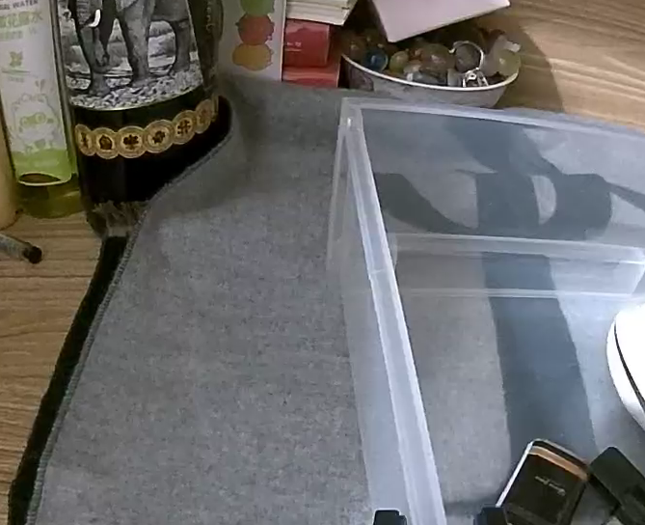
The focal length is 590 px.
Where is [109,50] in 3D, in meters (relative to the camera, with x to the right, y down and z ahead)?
(-0.083, -0.083, 0.208)

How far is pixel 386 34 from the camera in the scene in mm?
315

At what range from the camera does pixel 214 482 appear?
17.5 centimetres

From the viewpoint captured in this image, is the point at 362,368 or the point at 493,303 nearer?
the point at 362,368

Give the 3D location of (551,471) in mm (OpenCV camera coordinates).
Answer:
(70, 63, 164)

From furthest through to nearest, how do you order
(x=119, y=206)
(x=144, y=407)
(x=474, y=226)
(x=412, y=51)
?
(x=412, y=51)
(x=119, y=206)
(x=474, y=226)
(x=144, y=407)

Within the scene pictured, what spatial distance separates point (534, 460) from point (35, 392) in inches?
7.29

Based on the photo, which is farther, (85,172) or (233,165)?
(233,165)

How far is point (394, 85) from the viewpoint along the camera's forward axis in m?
0.312

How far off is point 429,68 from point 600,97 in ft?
0.580

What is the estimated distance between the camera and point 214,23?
23.3cm

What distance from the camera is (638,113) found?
410mm

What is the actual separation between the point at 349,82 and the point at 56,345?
0.670ft

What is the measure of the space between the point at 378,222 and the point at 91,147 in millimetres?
147

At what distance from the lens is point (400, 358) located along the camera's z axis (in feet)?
0.386

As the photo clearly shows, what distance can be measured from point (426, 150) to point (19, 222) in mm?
215

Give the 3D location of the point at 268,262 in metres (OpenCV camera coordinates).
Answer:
(-0.022, -0.001, 0.247)

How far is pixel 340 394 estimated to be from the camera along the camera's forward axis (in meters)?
0.201

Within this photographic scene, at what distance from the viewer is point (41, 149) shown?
0.269 meters

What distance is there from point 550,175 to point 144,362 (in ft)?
0.548

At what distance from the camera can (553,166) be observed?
212 mm

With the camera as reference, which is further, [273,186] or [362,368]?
[273,186]

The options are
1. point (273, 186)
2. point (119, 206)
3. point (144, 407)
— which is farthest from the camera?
point (273, 186)
